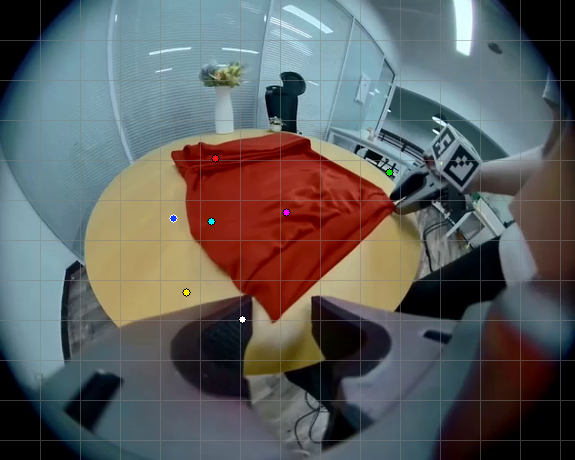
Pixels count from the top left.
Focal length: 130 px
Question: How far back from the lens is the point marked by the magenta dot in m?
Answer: The camera is 0.190 m from the point marked by the magenta dot.

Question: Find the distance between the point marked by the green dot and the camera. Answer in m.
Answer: It's roughly 2.620 m from the lens.

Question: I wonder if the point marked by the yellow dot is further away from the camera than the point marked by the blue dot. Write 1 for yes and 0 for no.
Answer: 0

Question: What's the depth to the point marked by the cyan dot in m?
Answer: Looks like 0.165 m.

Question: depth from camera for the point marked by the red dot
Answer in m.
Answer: The point marked by the red dot sits about 0.262 m away.

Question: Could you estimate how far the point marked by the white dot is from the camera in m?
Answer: It's roughly 0.079 m from the lens.

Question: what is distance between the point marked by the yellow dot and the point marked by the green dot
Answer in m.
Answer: approx 3.859 m

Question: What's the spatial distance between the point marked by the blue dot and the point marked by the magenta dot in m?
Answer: Close to 0.169 m.

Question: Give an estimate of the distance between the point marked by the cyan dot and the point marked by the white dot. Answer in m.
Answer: 0.131 m or so.

